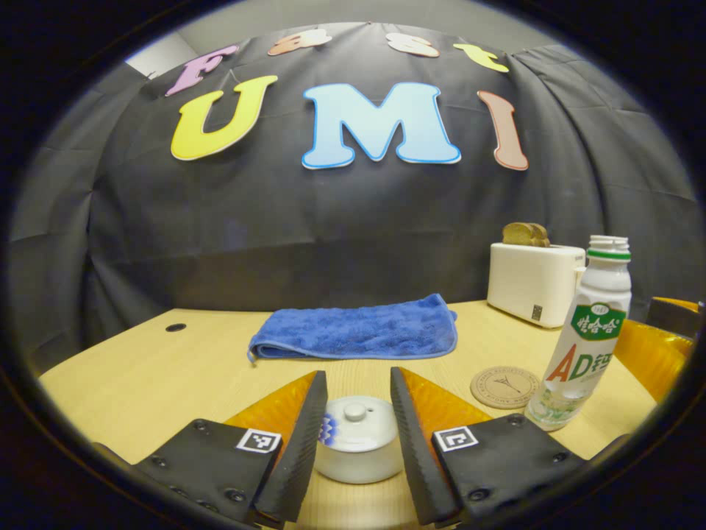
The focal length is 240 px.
What distance is the spot at <332, 101> from the camera at, in mm?
about 523 millimetres
From this vantage point, how far off is the spot at <493, 293>, in mm?
about 527 millimetres
From the spot at <493, 293>, how far is the spot at <332, 101>, in mm?
about 736 millimetres
I want the one farther from the camera, the spot at <528, 320> or the spot at <407, 255>.
the spot at <407, 255>
Say whether the spot at <323, 277> is located less than 1200 millimetres from the camera that shot this. Answer yes or no.
yes
